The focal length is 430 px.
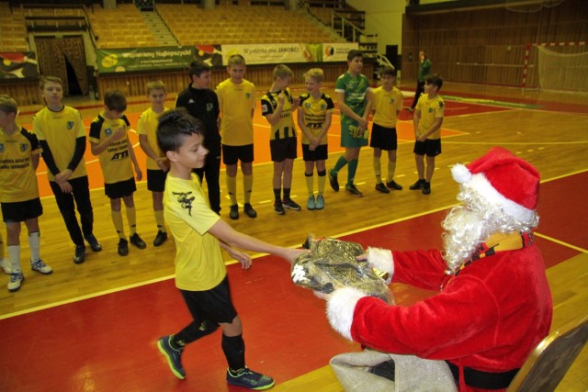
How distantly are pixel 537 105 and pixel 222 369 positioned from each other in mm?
15891

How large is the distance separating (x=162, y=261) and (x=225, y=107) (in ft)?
7.29

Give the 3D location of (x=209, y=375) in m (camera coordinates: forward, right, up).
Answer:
(3.01, -0.59, -1.25)

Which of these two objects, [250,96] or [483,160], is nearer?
[483,160]

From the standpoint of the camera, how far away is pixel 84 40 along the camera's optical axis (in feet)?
63.7

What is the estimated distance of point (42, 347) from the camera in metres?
3.32

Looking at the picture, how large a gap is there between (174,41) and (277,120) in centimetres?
1661

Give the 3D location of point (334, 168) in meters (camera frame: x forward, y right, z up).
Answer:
(6.93, 0.66, 0.44)

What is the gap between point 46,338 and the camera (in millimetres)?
3426

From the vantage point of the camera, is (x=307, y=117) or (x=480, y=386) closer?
(x=480, y=386)

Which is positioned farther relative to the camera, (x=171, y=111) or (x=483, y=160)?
(x=171, y=111)

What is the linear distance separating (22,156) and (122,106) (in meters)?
1.10

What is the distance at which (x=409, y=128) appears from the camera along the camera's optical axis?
11898mm

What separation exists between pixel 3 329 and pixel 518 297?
12.7 feet

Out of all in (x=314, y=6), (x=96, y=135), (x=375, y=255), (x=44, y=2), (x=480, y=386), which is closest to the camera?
(x=480, y=386)

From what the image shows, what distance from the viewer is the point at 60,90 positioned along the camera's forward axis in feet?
14.5

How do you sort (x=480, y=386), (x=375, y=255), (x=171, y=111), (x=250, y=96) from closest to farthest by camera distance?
(x=480, y=386) → (x=375, y=255) → (x=171, y=111) → (x=250, y=96)

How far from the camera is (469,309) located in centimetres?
154

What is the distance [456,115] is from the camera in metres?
13.7

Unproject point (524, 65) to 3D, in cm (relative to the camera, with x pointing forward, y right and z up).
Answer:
(2053, 1097, 622)

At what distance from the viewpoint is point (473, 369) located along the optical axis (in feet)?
5.62

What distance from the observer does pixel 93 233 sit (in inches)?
213

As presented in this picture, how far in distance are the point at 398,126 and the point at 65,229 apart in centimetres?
931
